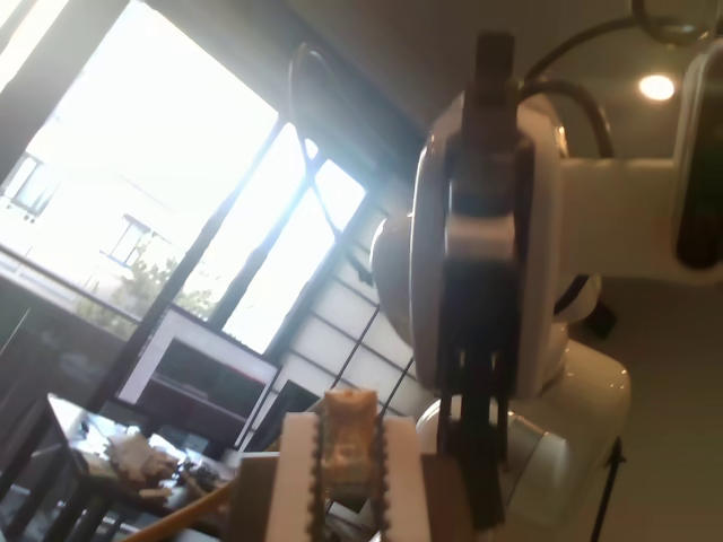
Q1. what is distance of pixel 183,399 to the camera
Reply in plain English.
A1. Around 2.21 metres.

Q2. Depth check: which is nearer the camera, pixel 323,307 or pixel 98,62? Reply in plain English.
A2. Pixel 98,62, I think.

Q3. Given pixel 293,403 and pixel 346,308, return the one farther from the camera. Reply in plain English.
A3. I think pixel 346,308.

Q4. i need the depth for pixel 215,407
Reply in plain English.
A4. 2.30 metres.

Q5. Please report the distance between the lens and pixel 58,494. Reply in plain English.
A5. The depth is 2.09 metres.

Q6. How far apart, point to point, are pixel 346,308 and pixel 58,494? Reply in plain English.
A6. 1.47 metres

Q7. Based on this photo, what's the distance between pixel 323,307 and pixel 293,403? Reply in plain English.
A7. About 0.64 metres, straight-line.

